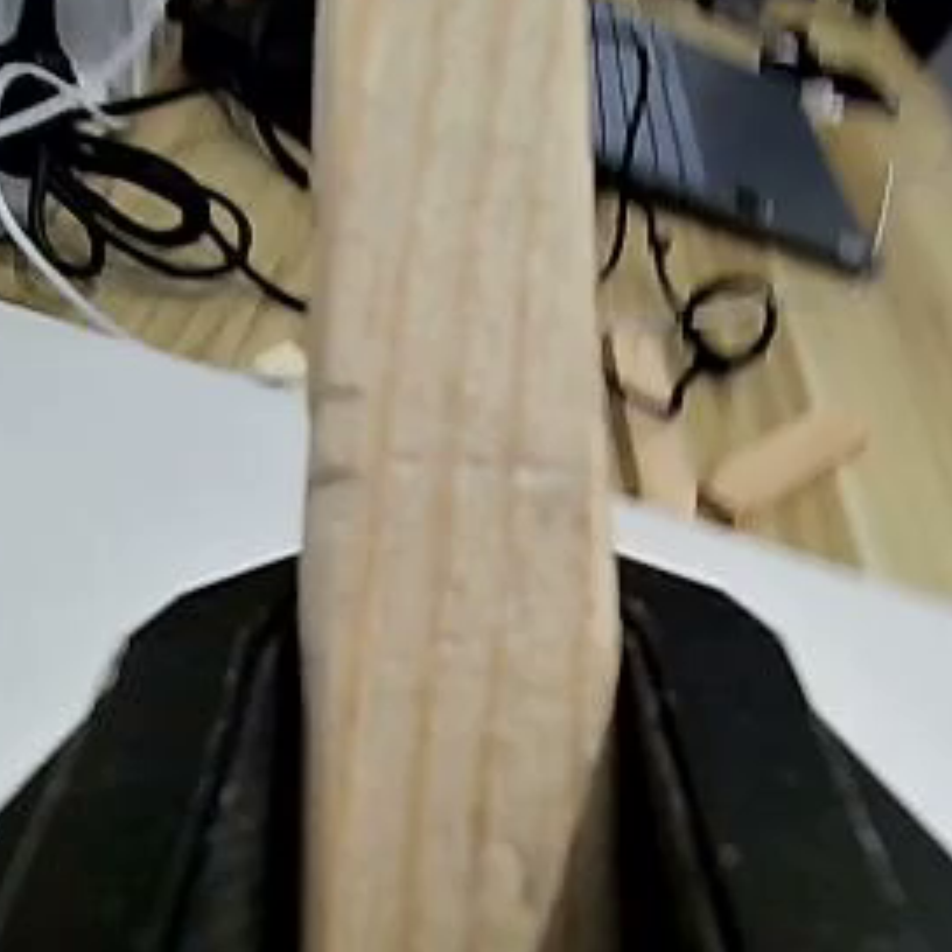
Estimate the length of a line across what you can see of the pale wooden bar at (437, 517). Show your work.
Physical size ≈ 2.2 cm
Endpoints: (306, 517), (611, 519)
Size in pixels = √((611 - 306)² + (519 - 517)²) = 305 px
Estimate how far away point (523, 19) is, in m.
0.09
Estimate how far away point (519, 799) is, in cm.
6.9
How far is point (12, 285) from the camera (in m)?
0.40
